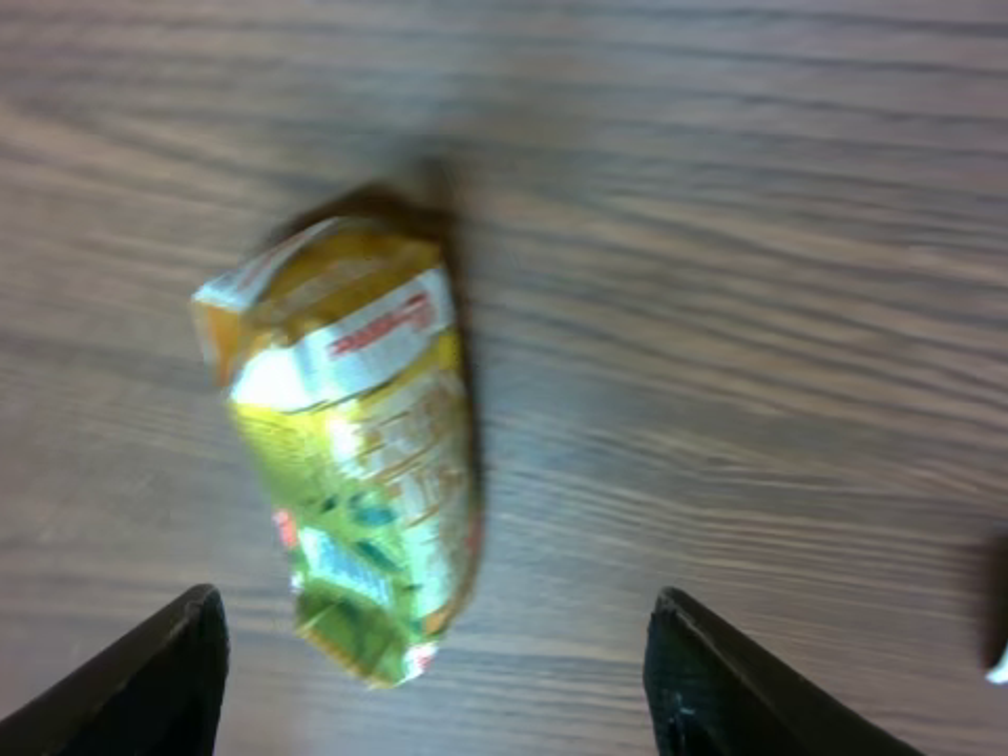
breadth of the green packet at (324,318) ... 2 in
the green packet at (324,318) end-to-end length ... 5 in
